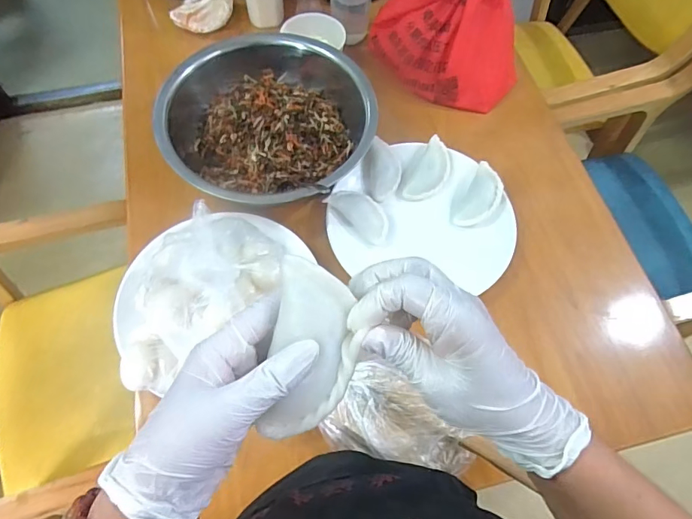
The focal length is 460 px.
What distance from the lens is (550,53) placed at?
1363mm

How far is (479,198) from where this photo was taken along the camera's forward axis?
0.72 meters

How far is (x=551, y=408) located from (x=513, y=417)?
0.03 meters

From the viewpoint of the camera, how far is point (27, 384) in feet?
3.02

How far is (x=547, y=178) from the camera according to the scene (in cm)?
79.3

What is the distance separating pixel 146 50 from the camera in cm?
88.3

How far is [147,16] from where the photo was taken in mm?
1002

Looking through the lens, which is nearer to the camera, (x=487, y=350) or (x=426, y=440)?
(x=487, y=350)

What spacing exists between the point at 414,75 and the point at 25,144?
157.3 cm

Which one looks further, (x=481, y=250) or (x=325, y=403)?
(x=481, y=250)

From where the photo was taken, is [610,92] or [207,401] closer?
[207,401]

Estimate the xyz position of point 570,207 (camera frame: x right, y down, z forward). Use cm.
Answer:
(38.1, -8.9, 77.3)

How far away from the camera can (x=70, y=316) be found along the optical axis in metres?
0.97

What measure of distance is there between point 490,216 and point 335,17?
1.616 feet

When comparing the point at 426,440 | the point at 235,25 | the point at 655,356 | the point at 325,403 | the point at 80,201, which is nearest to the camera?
the point at 325,403

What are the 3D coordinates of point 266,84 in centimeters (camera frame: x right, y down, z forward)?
(-12.9, -28.3, 73.8)

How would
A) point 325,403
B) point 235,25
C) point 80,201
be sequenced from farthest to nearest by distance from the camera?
point 80,201, point 235,25, point 325,403

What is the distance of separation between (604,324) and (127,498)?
666 mm

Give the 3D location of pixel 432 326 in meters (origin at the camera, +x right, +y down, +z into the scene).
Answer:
(0.050, 0.038, 0.262)

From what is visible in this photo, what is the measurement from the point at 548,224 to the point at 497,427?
56.9cm

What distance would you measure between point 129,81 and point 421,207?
23.40 inches

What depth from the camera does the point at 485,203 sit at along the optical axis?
718mm

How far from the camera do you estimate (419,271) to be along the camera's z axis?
0.29 m
